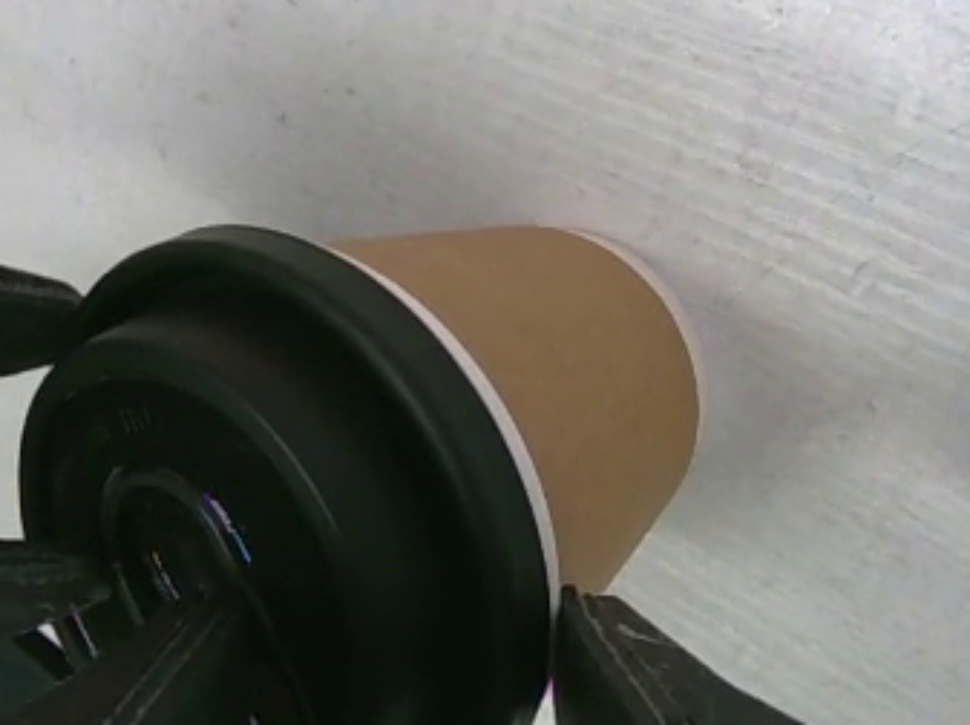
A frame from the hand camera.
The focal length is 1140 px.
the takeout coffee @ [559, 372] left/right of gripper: right
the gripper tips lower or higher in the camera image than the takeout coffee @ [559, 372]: lower
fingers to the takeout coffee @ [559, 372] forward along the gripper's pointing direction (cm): 2.8
